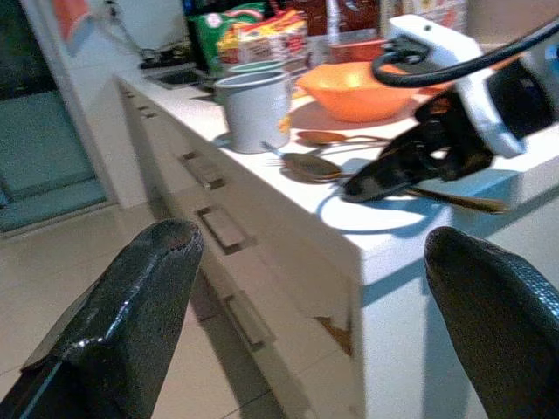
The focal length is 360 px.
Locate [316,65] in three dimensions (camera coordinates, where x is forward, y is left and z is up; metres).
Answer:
(0.644, -0.058, 0.259)

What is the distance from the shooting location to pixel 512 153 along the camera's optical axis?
216 mm

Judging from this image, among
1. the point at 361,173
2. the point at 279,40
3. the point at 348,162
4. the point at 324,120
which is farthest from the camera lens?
the point at 279,40

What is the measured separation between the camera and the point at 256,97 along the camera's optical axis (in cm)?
38.7

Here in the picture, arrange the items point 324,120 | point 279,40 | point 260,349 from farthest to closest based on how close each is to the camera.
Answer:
point 260,349 > point 279,40 > point 324,120

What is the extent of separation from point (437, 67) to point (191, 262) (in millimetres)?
199

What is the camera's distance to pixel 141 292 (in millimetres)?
66

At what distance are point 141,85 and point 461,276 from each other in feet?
3.85

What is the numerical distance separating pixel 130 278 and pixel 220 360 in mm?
1063

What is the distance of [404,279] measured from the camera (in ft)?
1.00

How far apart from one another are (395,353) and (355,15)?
564 millimetres

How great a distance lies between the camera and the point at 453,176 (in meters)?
0.25

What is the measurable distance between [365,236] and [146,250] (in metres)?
0.19

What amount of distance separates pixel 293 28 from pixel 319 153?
32.7cm

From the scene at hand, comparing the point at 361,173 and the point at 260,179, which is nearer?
the point at 361,173

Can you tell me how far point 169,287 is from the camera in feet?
0.25

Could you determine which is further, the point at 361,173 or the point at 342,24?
the point at 342,24

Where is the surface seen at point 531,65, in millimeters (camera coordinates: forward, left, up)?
(196, -137, 79)

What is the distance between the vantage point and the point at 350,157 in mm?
362

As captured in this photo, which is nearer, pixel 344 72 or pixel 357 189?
pixel 357 189

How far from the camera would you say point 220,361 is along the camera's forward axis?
3.361 ft

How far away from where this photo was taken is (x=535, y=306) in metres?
0.06

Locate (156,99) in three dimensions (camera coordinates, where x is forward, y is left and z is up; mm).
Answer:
(840, 303, 260)
